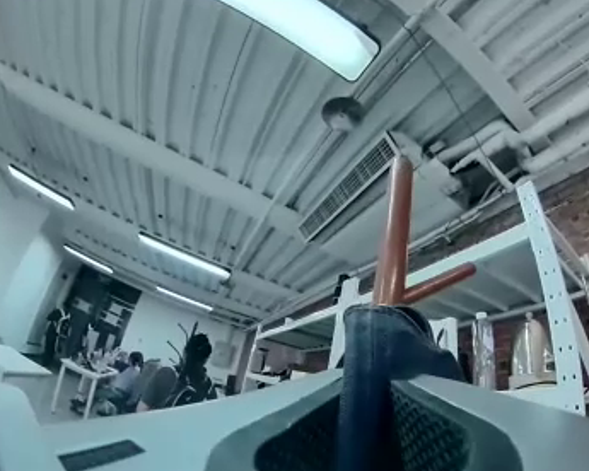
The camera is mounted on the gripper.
Point (320, 120) and point (241, 280): distance, in feet? No need to be exact. Digits only.
Answer: 10
Looking at this photo, is point (473, 205) or point (241, 280) farther from where the picture was taken?
Answer: point (241, 280)
Depth of point (255, 17) from the viewer, in feet? No need to be exact. Digits only.
Answer: 3
How long would a straight line from point (371, 238) to point (473, 205) be, in feet? No need to be exact. Digits only.
Answer: 3
Distance of point (147, 176) from the lens, in feet? No need to be exact. Digits only.
Answer: 9
Tell which is farther away: point (371, 238) or point (168, 236).
Answer: point (168, 236)
What's the camera's distance to point (320, 120), in feet? No need to be exact. Digits only.
Answer: 5
